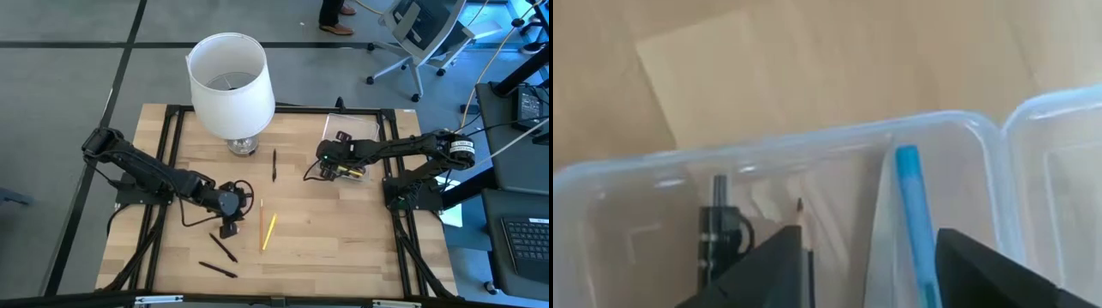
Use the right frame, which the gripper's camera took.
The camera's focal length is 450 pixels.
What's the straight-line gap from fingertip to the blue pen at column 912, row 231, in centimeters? I'd put it at 4.9 centimeters.
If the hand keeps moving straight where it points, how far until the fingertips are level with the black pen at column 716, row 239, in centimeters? About 2.2 centimeters.
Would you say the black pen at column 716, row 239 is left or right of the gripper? Easy: left.
